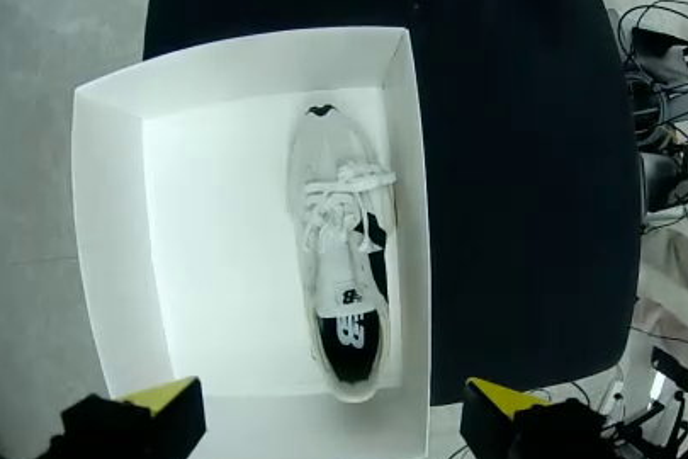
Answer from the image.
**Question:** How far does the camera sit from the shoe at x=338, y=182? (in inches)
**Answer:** About 12.6 in.

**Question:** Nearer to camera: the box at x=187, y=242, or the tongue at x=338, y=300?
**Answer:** The tongue.

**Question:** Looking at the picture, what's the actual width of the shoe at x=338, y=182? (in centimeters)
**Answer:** About 8.2 cm.

